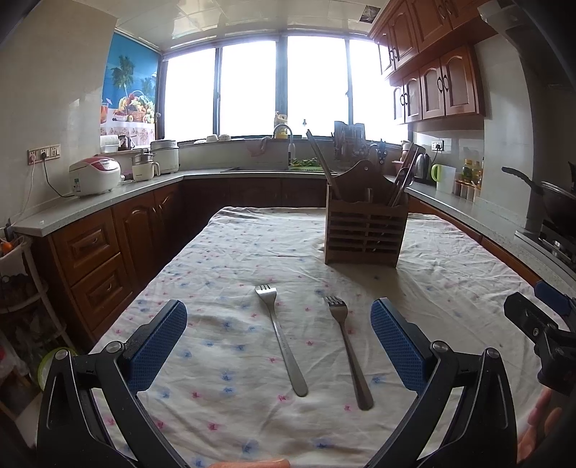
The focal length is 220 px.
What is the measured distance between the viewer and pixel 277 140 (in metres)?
1.78

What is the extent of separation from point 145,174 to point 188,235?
0.57m

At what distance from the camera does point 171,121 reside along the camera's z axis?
79.17 inches

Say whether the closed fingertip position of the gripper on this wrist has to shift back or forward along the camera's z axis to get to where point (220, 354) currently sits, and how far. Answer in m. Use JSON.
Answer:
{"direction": "forward", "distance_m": 0.073}

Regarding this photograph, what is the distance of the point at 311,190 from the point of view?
1410mm

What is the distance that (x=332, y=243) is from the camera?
0.38m

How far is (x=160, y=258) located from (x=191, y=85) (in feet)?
6.10

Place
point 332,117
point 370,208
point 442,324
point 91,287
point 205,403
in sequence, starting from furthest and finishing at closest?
point 332,117 > point 91,287 > point 370,208 > point 442,324 > point 205,403

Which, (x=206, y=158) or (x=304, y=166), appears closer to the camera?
(x=304, y=166)

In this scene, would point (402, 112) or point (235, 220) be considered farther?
point (402, 112)

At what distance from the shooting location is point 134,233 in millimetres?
1003

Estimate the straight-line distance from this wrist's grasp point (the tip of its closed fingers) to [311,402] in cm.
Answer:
11.6

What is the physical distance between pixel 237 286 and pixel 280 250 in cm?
14.2

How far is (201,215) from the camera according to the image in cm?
154.9

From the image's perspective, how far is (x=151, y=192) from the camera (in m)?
1.12

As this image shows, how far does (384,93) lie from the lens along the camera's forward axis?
66.31 inches

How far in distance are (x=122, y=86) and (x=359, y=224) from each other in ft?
7.20

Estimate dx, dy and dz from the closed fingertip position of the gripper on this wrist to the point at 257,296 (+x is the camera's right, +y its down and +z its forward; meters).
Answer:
(-0.027, 0.049, 0.169)

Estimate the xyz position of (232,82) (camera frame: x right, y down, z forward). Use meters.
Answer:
(-0.450, -1.565, 1.834)

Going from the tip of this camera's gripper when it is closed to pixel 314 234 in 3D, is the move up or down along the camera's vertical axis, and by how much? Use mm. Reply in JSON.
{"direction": "up", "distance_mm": 38}

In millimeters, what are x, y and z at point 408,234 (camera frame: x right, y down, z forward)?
(352, -4, 522)

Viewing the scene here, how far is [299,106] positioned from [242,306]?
2.08 m

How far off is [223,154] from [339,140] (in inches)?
40.91

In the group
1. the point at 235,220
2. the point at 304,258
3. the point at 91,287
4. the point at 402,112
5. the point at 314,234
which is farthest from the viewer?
the point at 402,112

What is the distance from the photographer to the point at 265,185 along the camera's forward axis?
1.43 meters

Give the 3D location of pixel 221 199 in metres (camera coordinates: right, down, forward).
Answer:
(-0.387, -0.252, 1.495)

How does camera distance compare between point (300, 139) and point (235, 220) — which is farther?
point (300, 139)
